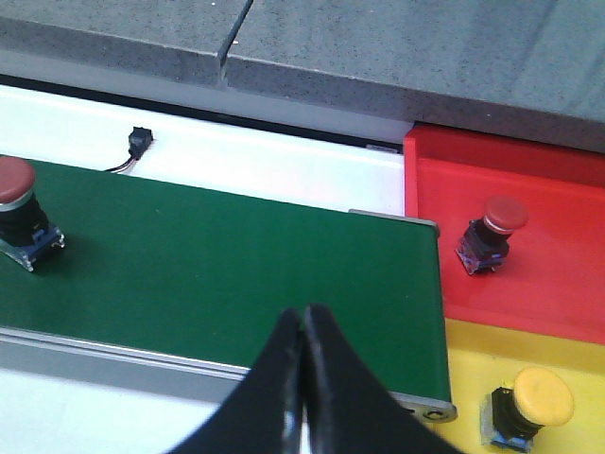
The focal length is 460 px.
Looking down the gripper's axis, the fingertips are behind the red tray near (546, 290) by 27.8 cm.
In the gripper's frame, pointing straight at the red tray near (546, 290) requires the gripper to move down.
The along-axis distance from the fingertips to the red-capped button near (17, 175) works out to 17.4 cm.
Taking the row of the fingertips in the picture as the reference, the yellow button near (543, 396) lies below it.
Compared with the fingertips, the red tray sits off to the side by 22.7 cm to the right.
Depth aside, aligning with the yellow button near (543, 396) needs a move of 14.9 cm to the right and 13.6 cm down.
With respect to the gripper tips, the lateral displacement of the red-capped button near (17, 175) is 17.0 cm to the left.
